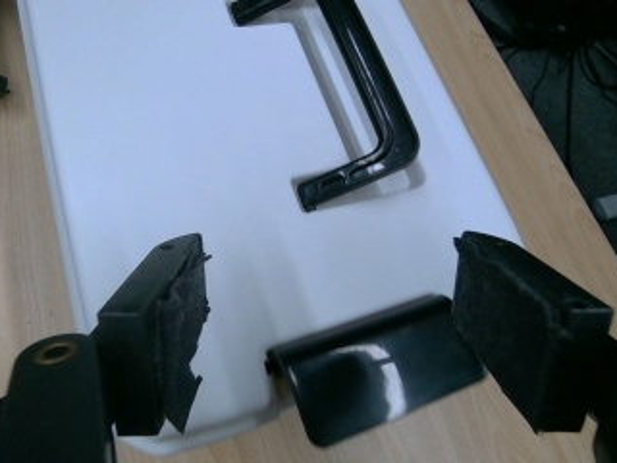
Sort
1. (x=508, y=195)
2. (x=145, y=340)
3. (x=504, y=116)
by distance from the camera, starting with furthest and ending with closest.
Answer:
1. (x=504, y=116)
2. (x=508, y=195)
3. (x=145, y=340)

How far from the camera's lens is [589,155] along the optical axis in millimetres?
1399

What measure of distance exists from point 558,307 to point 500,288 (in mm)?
14

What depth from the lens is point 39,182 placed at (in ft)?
0.940

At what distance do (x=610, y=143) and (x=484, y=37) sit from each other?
1306mm

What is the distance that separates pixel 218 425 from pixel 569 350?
0.112 meters

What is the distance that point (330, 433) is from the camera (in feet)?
0.420

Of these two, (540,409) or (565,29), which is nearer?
(540,409)

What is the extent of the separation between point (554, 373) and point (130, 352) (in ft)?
0.222

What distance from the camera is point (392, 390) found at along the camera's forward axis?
0.450 feet

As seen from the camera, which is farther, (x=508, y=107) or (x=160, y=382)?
(x=508, y=107)

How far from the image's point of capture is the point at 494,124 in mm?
406

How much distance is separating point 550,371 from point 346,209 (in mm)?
117

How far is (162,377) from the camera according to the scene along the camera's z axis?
70 mm

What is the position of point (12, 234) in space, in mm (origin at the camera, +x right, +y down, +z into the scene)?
(-196, 2, 269)

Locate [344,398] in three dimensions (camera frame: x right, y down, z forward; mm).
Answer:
(11, 53, 133)

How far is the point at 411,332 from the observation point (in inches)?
5.77

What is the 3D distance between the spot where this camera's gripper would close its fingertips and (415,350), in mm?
56

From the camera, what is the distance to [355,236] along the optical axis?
0.572ft

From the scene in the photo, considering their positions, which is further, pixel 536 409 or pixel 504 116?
pixel 504 116

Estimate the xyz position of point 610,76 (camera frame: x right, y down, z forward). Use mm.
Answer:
(1113, -574, 1575)

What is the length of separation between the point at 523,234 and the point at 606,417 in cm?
33.5

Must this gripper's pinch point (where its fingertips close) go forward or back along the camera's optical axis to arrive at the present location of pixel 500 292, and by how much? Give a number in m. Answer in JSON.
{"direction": "back", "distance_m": 0.032}

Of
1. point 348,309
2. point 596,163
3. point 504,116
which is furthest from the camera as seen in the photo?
point 596,163

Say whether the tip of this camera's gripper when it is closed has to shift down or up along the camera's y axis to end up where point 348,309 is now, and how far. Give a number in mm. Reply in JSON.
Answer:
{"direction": "down", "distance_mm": 23}

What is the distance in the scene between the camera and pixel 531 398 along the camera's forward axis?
0.238 ft

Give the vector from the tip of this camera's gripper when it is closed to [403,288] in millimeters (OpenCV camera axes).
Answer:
(33, 16, 56)
